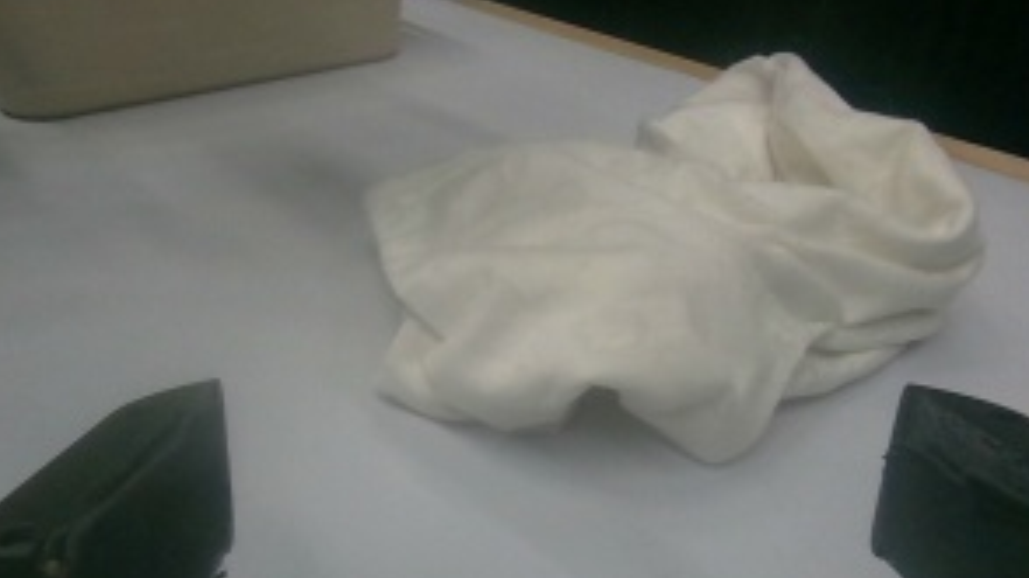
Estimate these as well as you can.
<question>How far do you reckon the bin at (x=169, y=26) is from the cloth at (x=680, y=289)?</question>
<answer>The distance is about 33.5 centimeters.</answer>
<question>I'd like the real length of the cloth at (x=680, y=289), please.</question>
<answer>That's around 19.3 centimeters.</answer>
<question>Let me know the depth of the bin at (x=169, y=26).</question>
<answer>39.7 centimeters from the camera.</answer>
